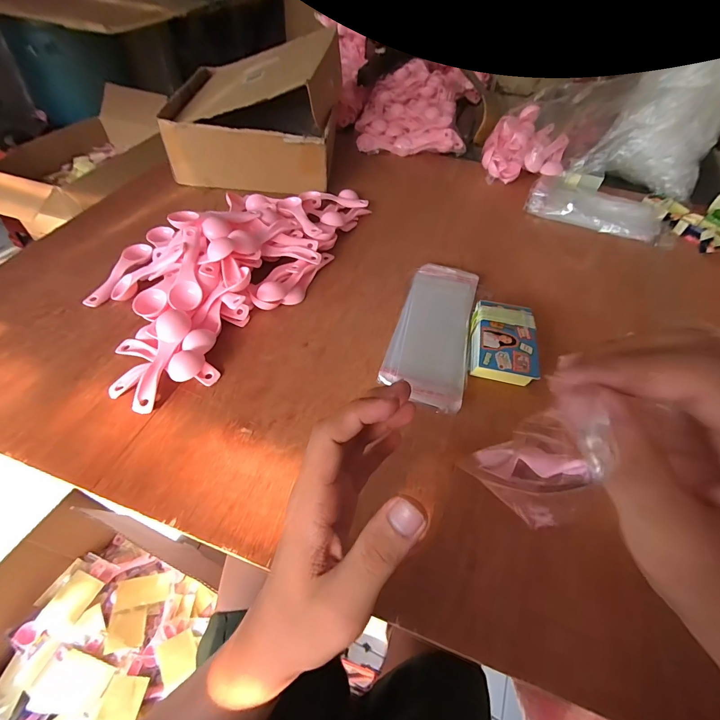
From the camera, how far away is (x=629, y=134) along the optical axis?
0.557 meters

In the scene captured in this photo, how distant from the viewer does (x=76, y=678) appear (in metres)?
0.664

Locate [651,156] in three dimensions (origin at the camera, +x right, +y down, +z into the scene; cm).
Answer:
(52.3, -36.4, 64.9)

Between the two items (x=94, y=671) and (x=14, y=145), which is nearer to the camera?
(x=94, y=671)

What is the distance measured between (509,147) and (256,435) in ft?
2.225

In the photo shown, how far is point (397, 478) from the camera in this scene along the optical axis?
0.319m

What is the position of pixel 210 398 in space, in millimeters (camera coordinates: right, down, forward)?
(-151, 39, 365)

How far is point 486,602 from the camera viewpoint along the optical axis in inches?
10.52

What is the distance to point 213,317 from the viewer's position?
0.410 meters

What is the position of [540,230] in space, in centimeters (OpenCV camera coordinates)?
(29.2, -20.9, 58.6)

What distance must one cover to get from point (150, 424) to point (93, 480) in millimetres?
61

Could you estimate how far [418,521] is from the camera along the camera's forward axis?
152 millimetres

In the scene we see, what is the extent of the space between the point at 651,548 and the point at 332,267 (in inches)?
17.79

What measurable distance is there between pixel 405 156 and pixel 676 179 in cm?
49.9

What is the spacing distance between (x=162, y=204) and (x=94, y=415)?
1.347 feet

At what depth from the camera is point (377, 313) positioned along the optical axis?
0.451 m

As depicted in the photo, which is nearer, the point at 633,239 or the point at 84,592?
the point at 633,239

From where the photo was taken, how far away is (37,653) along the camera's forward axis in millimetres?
684

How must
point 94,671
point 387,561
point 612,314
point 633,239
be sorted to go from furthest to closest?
point 94,671, point 633,239, point 612,314, point 387,561

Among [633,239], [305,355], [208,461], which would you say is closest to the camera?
[208,461]

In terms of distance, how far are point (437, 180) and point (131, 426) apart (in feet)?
2.122

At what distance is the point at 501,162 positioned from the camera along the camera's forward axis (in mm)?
673

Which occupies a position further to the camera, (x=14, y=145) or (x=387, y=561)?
(x=14, y=145)
